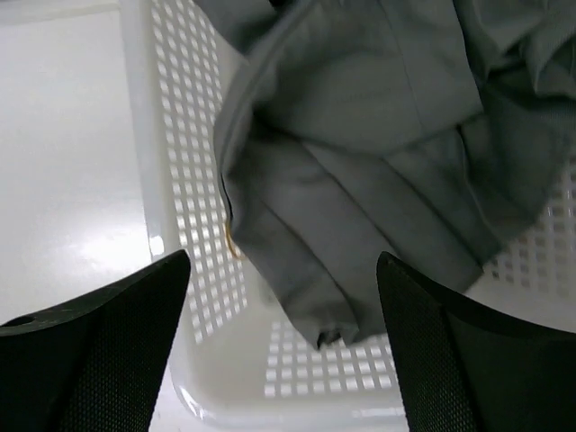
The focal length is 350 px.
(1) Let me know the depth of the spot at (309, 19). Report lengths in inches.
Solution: around 8.2 inches
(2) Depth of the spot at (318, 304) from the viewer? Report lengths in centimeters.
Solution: around 28.3 centimeters
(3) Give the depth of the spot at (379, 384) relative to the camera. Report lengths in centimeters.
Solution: around 22.0 centimeters
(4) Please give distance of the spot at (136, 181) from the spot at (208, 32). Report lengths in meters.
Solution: around 0.140 meters
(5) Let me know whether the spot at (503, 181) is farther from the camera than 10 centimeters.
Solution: yes
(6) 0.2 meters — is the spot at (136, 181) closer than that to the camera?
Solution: no
